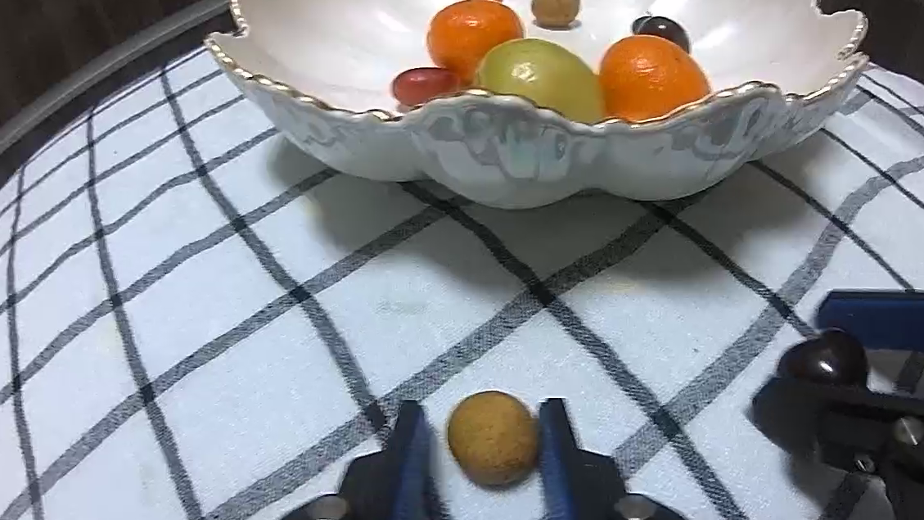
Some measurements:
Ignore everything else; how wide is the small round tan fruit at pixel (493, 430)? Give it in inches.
about 0.8 inches
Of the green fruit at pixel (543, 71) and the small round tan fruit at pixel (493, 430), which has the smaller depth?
the small round tan fruit
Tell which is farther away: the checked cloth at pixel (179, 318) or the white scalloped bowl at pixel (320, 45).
the white scalloped bowl
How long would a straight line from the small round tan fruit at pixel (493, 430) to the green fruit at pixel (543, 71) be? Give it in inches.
about 4.2 inches
